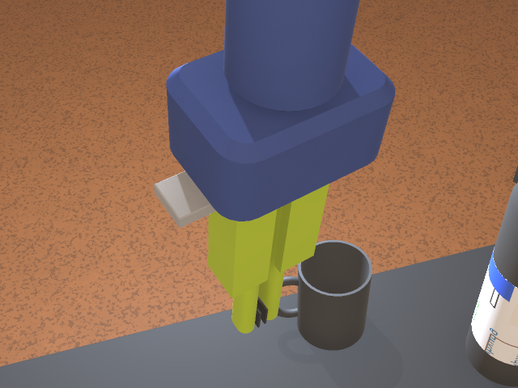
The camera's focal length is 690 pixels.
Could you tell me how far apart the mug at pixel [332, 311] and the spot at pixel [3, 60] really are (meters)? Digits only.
2.02
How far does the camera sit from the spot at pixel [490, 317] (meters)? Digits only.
0.71
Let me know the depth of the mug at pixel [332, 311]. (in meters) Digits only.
0.74
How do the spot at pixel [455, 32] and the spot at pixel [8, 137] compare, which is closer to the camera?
spot at pixel [8, 137]
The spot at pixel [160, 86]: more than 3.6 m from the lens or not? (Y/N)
N
